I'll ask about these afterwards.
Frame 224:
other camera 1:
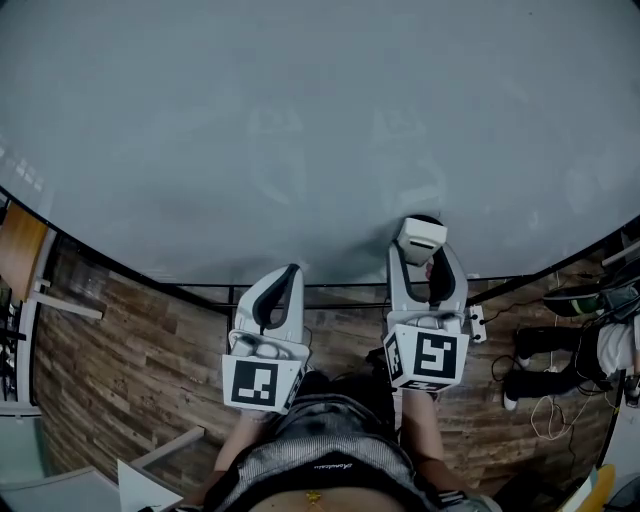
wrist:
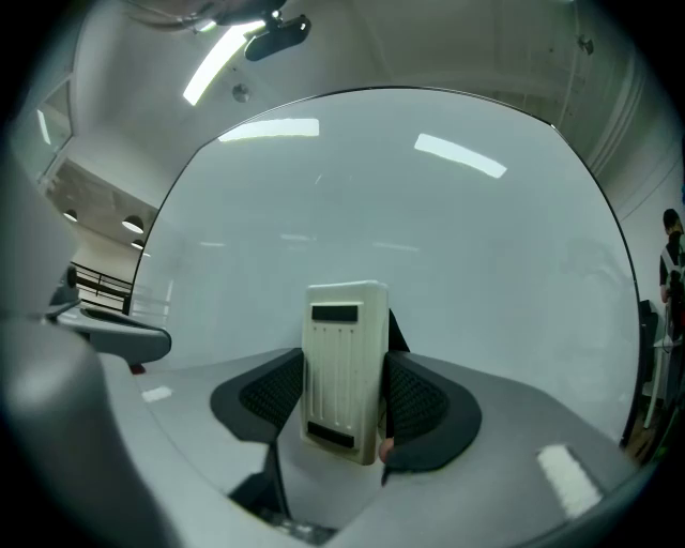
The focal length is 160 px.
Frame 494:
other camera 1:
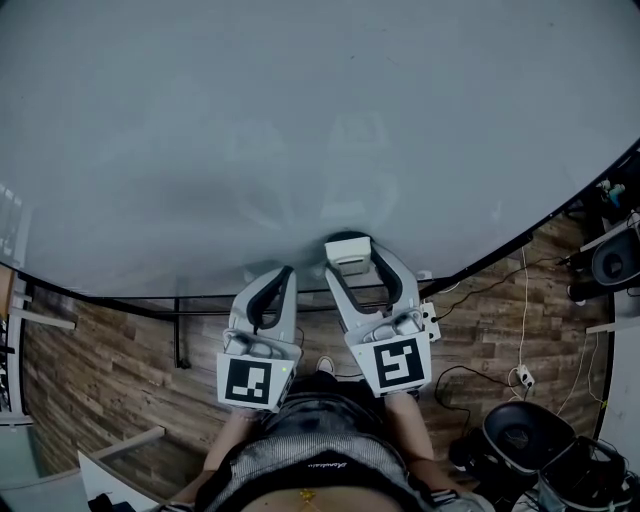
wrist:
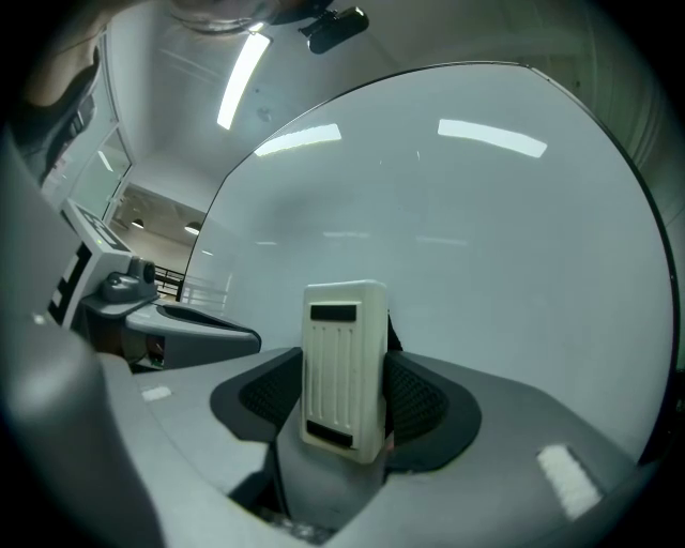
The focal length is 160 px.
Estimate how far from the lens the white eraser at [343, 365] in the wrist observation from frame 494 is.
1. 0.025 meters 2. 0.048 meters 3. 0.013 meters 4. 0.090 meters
4.
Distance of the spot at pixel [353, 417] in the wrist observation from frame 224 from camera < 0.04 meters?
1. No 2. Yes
1.
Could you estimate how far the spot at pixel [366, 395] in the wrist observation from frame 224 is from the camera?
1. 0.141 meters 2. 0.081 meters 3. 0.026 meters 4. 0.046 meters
2.
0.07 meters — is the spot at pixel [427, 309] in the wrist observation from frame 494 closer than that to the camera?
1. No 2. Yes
1.
